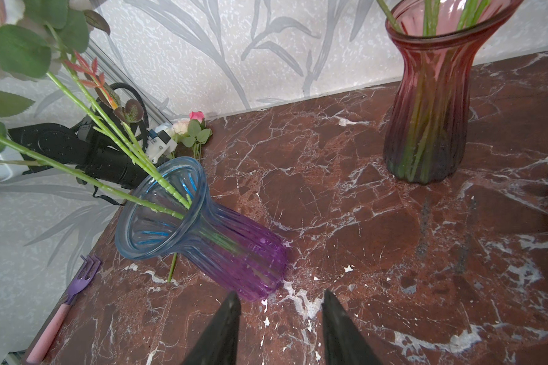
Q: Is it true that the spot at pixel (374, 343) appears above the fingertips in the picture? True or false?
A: False.
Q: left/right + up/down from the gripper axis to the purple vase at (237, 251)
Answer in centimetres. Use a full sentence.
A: It's 4.5 cm to the left and 9.2 cm down in the gripper's frame.
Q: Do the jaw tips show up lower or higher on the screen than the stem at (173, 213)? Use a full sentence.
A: The jaw tips are lower in the photo.
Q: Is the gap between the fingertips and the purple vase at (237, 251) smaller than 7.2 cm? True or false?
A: false
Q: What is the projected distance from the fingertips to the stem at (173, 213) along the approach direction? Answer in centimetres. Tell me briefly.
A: 13.4 cm more.
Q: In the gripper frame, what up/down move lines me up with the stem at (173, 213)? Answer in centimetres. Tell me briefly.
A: It's 4.8 cm down.
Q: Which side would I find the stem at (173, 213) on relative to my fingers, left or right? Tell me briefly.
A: Left, that's it.
